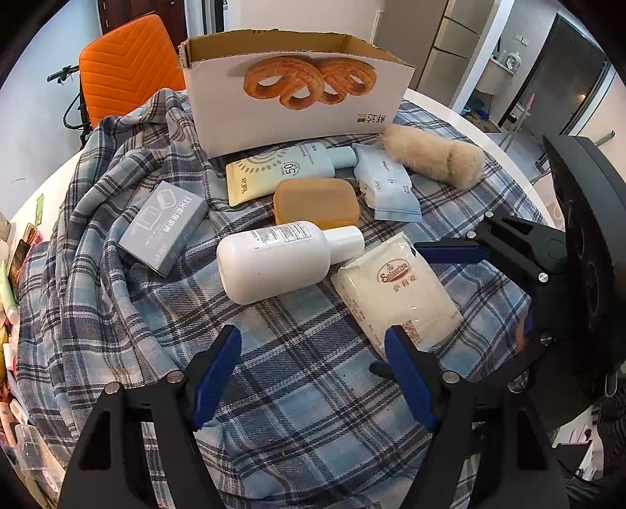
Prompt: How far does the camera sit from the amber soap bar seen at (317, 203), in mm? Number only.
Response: 160

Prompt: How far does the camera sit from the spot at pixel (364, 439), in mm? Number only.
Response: 115

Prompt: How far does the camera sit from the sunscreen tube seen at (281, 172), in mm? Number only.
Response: 178

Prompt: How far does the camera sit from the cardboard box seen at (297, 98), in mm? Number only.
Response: 165

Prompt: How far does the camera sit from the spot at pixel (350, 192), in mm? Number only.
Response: 169

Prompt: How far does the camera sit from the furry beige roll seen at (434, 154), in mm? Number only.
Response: 180

